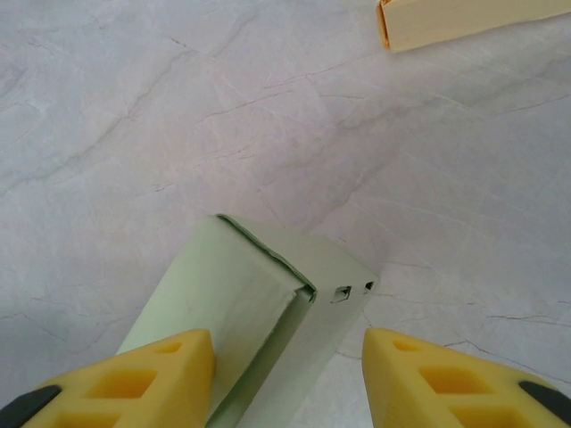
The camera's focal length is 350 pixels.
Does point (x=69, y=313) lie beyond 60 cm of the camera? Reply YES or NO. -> NO
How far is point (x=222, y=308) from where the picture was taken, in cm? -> 9.5 cm
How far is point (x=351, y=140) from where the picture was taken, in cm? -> 19.8 cm
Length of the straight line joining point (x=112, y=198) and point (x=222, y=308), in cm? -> 21.2 cm
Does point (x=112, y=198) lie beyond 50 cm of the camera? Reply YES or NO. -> NO
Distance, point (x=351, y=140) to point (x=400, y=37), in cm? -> 5.7 cm
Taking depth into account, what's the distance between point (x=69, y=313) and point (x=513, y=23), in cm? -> 34.4 cm
